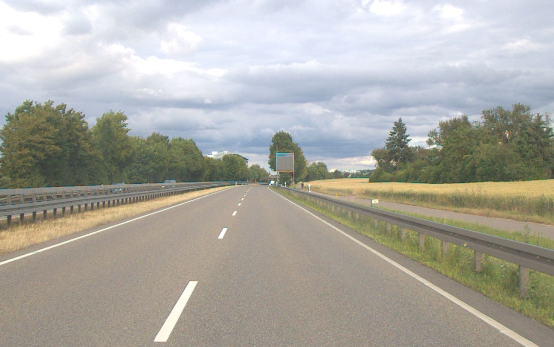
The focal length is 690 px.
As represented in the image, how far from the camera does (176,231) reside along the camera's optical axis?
67.5 ft

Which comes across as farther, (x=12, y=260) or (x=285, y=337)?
(x=12, y=260)

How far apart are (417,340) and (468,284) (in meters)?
3.87

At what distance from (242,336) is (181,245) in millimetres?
9512

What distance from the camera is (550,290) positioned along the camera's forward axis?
30.3ft

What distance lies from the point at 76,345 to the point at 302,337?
2.15 metres

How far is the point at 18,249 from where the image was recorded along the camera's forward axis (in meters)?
14.7

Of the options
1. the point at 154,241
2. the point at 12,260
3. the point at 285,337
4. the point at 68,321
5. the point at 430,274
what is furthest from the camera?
the point at 154,241

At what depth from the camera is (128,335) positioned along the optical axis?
6.85 meters

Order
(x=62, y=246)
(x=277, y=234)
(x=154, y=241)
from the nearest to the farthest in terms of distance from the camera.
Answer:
(x=62, y=246) → (x=154, y=241) → (x=277, y=234)

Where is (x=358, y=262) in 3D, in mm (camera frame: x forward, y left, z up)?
(13026, -1552, -1602)

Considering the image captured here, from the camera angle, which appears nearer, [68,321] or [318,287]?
[68,321]

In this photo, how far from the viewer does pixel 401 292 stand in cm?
967

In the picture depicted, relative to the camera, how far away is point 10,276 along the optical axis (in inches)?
426

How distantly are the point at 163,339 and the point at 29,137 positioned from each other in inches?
2363

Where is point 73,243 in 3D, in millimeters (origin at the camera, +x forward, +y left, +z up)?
(16405, 4848, -1597)

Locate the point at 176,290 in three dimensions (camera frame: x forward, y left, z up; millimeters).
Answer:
(9573, 1395, -1552)

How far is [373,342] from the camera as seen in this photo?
21.7 feet

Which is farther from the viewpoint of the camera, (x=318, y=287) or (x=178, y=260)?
(x=178, y=260)

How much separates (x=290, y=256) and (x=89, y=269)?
13.6ft

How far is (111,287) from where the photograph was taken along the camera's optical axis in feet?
32.3

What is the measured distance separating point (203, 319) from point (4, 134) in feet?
199

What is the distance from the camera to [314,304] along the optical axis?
28.0 feet
